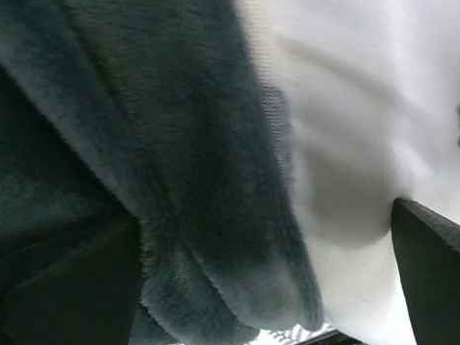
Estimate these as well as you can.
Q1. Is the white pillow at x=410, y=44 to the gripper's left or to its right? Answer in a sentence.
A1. From the hand's current position, the white pillow at x=410, y=44 is to the right.

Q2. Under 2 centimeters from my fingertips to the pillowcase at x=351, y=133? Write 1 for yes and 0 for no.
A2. 0

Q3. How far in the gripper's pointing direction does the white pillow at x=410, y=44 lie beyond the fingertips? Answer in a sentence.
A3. Moving straight along its axis, the tool tip reaches the level of the white pillow at x=410, y=44 after 2.3 centimeters.

